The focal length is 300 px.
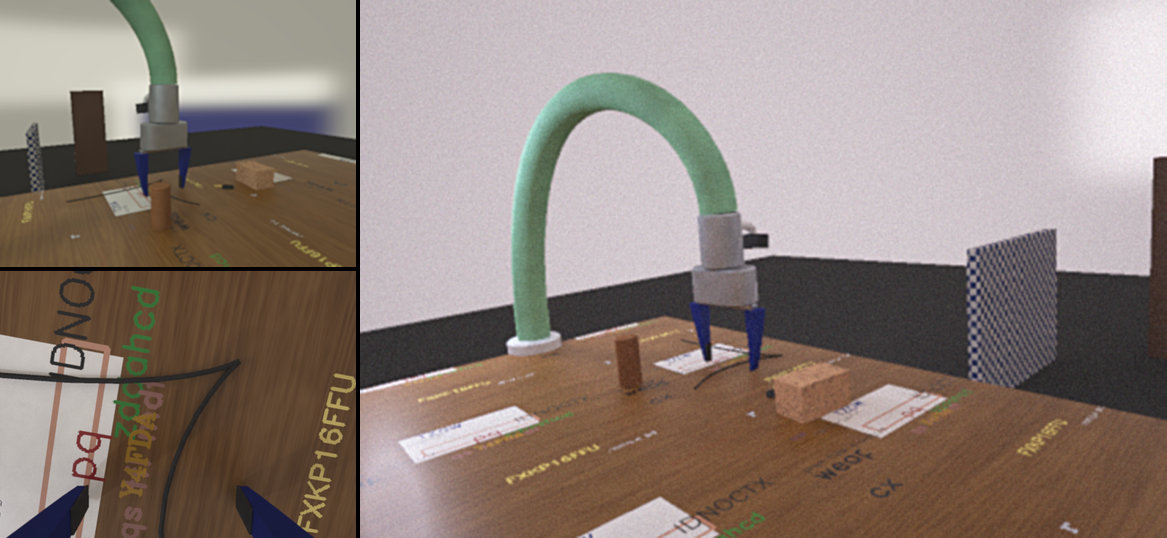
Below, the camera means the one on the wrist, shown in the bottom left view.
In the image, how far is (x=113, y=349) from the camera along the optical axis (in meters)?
0.161

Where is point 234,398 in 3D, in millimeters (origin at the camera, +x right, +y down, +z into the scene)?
(31, -3, 166)

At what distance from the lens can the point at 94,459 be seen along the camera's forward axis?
0.169m

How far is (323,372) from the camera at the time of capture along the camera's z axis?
0.542ft

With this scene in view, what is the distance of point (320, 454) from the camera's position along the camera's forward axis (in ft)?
0.561

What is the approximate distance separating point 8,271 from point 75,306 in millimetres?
38

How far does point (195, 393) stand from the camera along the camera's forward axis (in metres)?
0.165

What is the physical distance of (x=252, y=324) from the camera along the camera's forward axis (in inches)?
6.35

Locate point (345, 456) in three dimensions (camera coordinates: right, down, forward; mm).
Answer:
(96, 30, 171)

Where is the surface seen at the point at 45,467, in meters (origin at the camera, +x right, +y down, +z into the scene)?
(-0.074, 0.035, 0.169)

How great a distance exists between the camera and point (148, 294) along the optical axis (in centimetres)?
15.8

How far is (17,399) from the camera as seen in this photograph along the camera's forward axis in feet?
0.537

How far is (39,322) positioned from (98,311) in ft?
0.105

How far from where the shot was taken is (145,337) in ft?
0.528
